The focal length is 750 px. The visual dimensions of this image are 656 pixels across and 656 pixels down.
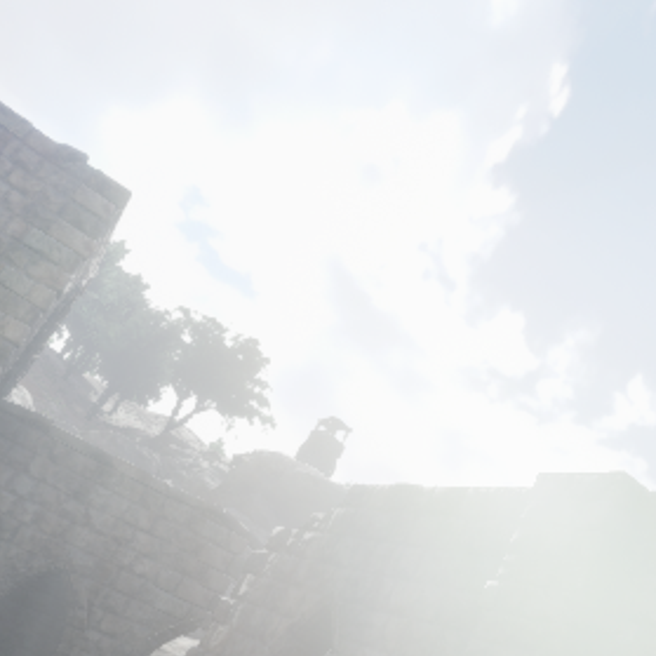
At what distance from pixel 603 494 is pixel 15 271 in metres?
12.1

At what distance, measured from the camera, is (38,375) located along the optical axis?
2486 inches

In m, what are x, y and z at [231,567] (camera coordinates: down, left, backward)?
(5.34, 1.99, -16.69)

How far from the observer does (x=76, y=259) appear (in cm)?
1606

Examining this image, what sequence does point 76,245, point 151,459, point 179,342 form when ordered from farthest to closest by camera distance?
point 179,342
point 151,459
point 76,245

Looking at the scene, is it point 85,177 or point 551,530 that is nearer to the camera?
point 551,530

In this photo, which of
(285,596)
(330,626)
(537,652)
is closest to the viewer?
(537,652)

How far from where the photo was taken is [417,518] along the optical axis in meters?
10.3

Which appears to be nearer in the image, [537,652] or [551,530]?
[537,652]

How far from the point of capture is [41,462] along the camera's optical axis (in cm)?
1601

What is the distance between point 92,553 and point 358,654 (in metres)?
8.14

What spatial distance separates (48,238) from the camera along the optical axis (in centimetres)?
1590

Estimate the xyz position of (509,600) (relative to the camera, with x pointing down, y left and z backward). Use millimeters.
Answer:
(2857, -1874, -7316)

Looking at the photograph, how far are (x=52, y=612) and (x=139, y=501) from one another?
421cm

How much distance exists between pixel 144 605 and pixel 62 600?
342cm

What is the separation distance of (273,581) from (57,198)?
851 cm

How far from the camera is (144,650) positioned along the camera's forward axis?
619 inches

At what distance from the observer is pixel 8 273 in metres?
15.5

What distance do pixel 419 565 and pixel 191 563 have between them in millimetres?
8220

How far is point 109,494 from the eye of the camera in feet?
53.4

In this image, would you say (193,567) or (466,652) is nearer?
(466,652)

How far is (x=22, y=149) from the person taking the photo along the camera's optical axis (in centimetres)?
1621

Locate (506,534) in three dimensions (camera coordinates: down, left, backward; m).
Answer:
(2.50, -2.14, -8.53)
